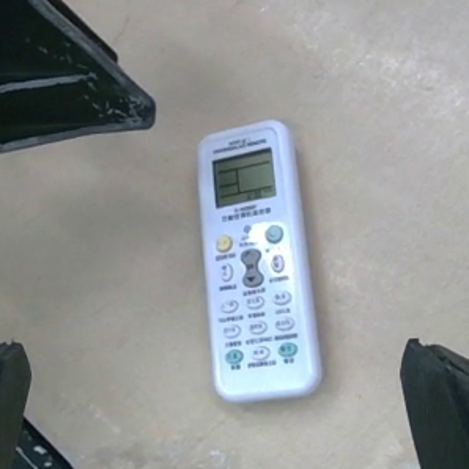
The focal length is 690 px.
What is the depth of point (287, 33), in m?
0.37
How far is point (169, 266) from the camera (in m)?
0.36
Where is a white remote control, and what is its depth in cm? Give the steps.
Position in the image: (254, 247)
Opposite edges: (243, 128), (270, 398)
Size in pixels = √((270 − 243)² + (398 − 128)²) = 271 px
True size ≈ 12.9 cm
Distance from the camera = focal length × true size ÷ size in pixels = 690 × 12.9 ÷ 271 = 32.8 cm
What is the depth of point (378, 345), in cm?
30.8
